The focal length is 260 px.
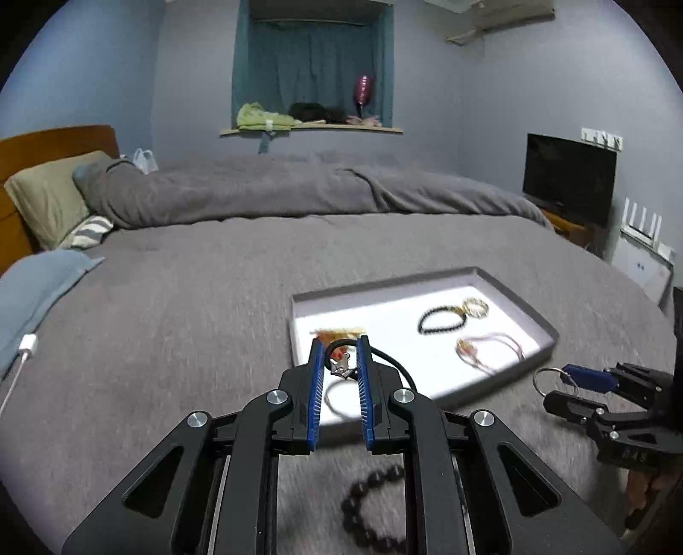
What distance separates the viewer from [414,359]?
0.27 meters

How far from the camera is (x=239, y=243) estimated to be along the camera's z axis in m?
0.57

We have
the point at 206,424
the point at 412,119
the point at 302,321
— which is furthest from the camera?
the point at 412,119

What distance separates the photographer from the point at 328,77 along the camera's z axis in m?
2.21

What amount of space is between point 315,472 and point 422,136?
2.66 meters

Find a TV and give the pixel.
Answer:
(570, 177)

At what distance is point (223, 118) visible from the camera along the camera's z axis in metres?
1.73

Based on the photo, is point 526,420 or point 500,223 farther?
point 500,223

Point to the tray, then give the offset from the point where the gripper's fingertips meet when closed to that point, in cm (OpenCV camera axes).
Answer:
(500,380), offset (15.4, 6.0, 7.9)

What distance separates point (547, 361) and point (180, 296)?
1.749ft

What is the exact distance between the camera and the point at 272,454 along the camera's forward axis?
0.06 metres

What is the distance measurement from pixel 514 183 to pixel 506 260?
1.66 m

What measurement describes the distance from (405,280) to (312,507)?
0.30 meters

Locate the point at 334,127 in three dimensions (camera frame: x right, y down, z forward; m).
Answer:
(-0.057, -1.351, 2.004)

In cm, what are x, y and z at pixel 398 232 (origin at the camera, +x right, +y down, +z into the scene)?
(13.8, -12.1, 62.0)

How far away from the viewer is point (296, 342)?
0.27 meters

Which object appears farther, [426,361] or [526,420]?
[426,361]

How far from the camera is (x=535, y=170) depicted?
1296mm

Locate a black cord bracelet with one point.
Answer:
[386,357]

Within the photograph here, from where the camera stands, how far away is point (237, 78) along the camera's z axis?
1.61m
